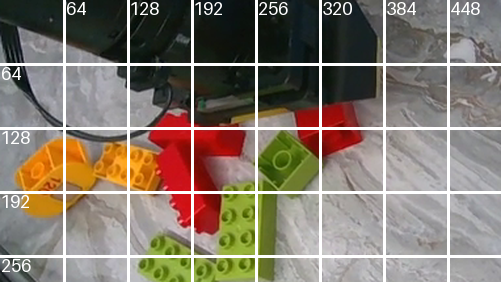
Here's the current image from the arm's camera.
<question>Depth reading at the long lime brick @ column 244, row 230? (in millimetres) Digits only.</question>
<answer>319</answer>
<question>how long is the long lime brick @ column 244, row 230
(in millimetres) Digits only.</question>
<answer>64</answer>
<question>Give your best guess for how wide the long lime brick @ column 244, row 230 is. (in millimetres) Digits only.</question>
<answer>37</answer>
